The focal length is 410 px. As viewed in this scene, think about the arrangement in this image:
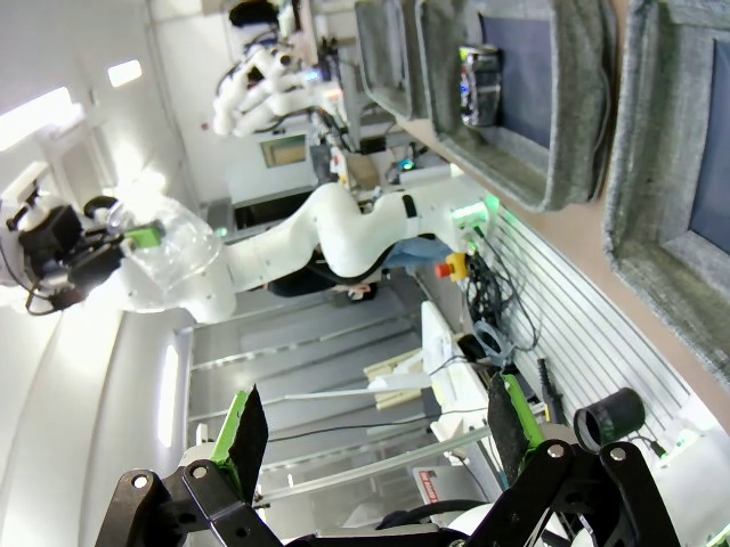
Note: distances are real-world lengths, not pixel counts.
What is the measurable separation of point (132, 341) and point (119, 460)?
1.105 metres

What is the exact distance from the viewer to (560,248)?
1.589 ft

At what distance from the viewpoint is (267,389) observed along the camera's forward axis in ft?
12.608

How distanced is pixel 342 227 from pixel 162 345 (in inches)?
132.74

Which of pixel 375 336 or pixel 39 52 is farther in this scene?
pixel 375 336

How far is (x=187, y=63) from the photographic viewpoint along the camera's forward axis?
16.952 ft

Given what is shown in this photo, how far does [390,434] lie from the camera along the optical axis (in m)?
3.375

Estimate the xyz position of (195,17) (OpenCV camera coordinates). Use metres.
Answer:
(-2.430, -3.879, 4.846)

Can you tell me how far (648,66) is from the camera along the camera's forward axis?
213 mm

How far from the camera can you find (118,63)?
3.771m

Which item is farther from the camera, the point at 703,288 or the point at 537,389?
the point at 537,389

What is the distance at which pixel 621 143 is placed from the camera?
0.248 m

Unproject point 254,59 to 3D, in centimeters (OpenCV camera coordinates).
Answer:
(-62.8, -130.9, 213.6)

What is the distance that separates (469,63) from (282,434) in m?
3.468

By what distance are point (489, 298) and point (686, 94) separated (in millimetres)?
839

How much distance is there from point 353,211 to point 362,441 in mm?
2862

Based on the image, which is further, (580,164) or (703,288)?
(580,164)

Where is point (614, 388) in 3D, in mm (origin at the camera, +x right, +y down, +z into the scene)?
(436, 180, 616)

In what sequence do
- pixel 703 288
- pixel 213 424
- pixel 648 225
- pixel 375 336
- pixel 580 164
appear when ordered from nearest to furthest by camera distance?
pixel 703 288 < pixel 648 225 < pixel 580 164 < pixel 213 424 < pixel 375 336

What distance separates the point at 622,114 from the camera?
0.238m

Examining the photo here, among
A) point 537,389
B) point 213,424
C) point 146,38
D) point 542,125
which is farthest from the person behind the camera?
point 146,38

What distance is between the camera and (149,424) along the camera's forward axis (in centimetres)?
282.6

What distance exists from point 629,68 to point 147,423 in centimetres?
338.3
